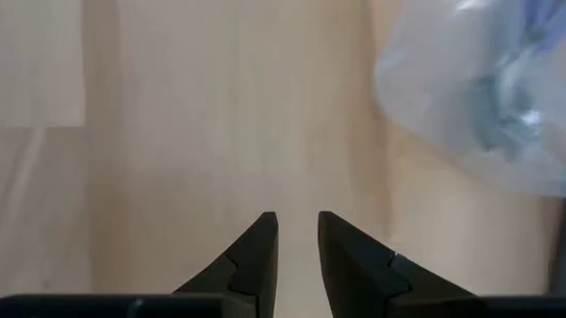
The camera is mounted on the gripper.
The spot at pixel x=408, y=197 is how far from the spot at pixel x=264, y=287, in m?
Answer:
roughly 0.129m
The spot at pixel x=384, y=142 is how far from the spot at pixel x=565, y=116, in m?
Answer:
roughly 0.145m
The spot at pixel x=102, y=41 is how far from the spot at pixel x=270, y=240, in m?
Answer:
roughly 0.112m
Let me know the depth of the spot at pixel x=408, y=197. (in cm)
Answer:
roughly 18.1cm
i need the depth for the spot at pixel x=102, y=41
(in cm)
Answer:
roughly 13.6cm
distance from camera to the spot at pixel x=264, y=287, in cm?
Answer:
roughly 7.4cm
